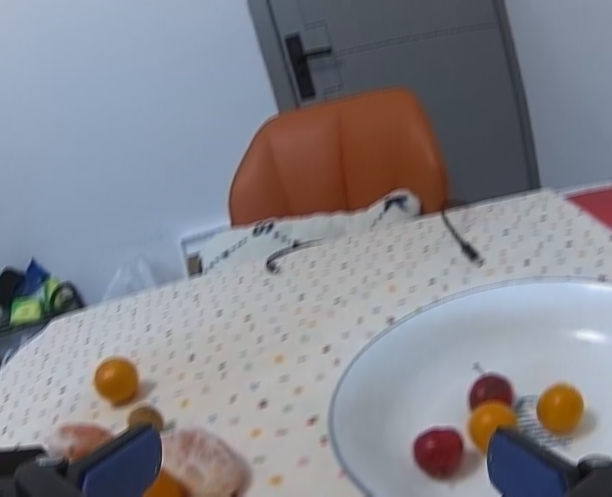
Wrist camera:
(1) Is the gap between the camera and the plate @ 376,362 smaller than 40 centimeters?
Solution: Yes
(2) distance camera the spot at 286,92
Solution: 173.6 centimeters
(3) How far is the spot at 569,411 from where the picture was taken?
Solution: 21.1 centimeters
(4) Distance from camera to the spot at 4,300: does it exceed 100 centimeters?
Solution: Yes
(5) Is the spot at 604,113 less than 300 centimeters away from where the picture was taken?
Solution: Yes
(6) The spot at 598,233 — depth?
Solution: 43.2 centimeters
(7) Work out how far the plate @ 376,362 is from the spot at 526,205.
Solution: 37.8 centimeters
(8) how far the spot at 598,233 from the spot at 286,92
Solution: 144.9 centimeters
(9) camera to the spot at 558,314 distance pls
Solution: 28.7 centimeters
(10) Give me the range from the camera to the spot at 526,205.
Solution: 56.8 centimeters
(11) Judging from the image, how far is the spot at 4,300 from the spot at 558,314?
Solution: 208.5 centimeters
